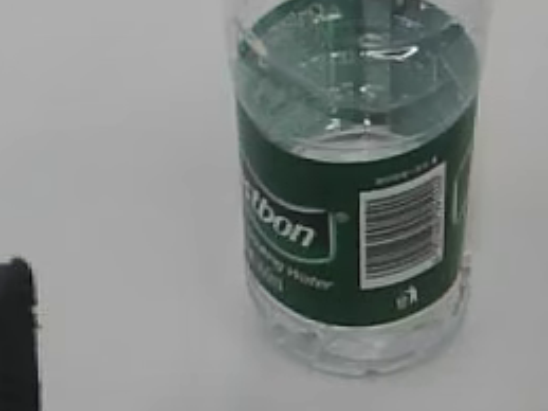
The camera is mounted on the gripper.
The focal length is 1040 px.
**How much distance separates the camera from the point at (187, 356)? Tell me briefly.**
I'd estimate 269 millimetres.

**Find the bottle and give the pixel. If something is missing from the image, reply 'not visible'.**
(356, 98)

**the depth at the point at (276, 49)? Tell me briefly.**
Somewhere near 197 millimetres.

